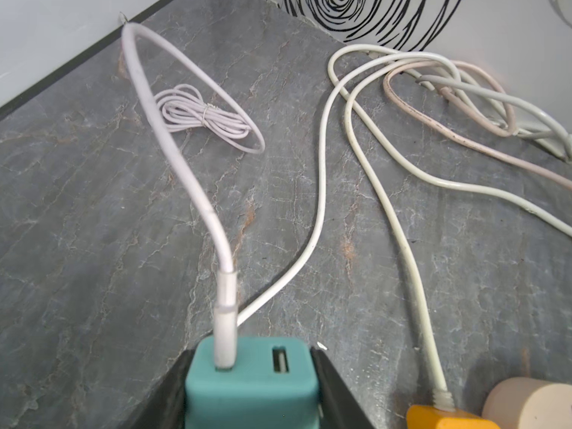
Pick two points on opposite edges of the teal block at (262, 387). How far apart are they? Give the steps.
True size ≈ 3.8 cm
Endpoints: (185, 387), (318, 387)
Apparent size = 318 − 185 = 133 px
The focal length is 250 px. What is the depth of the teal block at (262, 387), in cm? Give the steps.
Depth = focal length × true size / apparent size = 250 × 3.8 / 133 = 7.1 cm
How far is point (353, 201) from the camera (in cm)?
26.1
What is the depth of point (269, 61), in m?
0.33
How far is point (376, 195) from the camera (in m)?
0.27
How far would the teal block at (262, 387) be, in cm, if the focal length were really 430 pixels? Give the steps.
Depth = focal length × true size / apparent size = 430 × 3.8 / 133 = 12.3 cm
